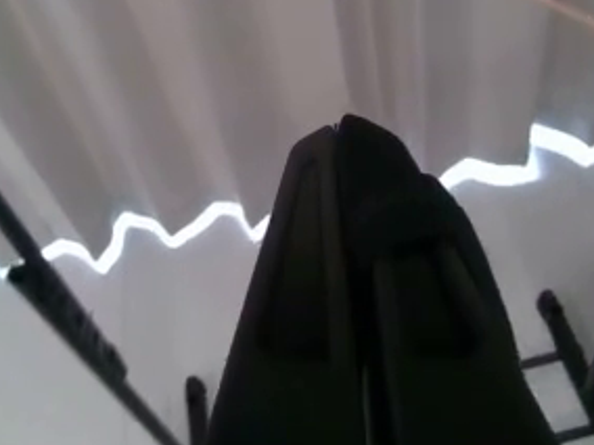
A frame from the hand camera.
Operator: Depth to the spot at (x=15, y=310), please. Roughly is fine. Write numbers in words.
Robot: one hundred fifty-four centimetres
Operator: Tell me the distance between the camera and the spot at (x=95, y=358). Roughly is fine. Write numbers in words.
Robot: eighty-three centimetres
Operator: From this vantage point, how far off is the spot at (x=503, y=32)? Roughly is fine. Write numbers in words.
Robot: one hundred twenty-six centimetres
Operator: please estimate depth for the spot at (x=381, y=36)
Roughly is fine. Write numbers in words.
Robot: one hundred twenty-four centimetres
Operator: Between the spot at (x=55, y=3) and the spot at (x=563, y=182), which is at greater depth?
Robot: the spot at (x=563, y=182)
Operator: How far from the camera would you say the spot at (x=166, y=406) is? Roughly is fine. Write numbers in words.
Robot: one hundred forty centimetres
